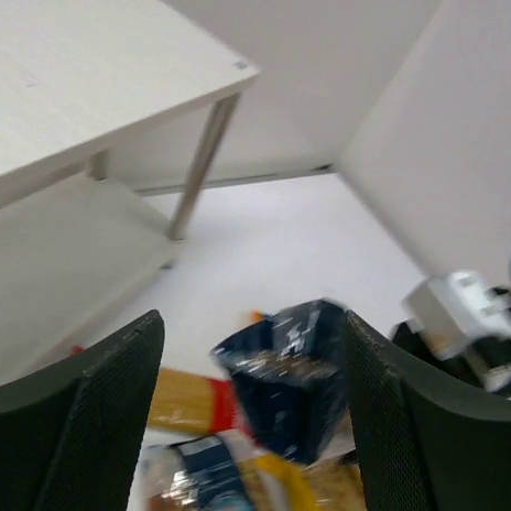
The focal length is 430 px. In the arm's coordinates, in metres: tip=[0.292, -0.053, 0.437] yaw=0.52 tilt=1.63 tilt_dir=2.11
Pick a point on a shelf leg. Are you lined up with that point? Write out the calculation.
Shelf leg: pixel (214, 138)
Where the gripper would land, going straight down: below the image
Offset right in the image ≈ -0.002 m
Offset up in the image ≈ 0.381 m
Image right, in the arm's axes = (cos(yaw), sin(yaw)) = (cos(0.52), sin(0.52)) = (0.868, 0.497)
Image up, in the arm's axes = (-sin(yaw), cos(yaw)) = (-0.497, 0.868)
Move = offset right × image right + offset up × image up = -0.002 × (0.868, 0.497) + 0.381 × (-0.497, 0.868) = (-0.191, 0.330) m
Goal = tip + move = (0.292, -0.053) + (-0.191, 0.330) = (0.101, 0.277) m
Length of the move = √((-0.191)² + 0.330²) = 0.381 m
Lined up (within 0.02 m)? 0.381 ≥ 0.02, so no
